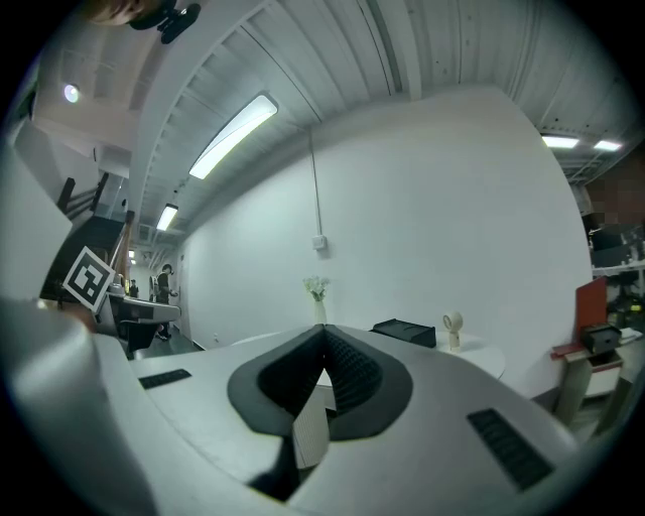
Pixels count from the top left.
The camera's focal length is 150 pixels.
Which is farther out, the spot at column 264, row 271 or the box located at column 405, row 332?
Answer:
the spot at column 264, row 271
Tell me the distance from the viewpoint to the spot at column 427, row 284. Roughly is fine.
Answer:
roughly 67 cm
Depth to the spot at column 250, row 301, please. Roughly is fine.
Answer:
roughly 131 cm
What's the distance from my viewpoint to the spot at column 413, row 202? Roughly is fine.
Answer:
roughly 73 cm
Say the depth of the spot at column 290, row 214. Roughly is fine.
Answer:
roughly 114 cm
What is the distance between the camera and the spot at column 273, row 195? Roughly is fine.
Answer:
roughly 127 cm
Estimate the distance between the camera and the spot at column 221, row 201. Roughly is fine.
Answer:
roughly 184 cm
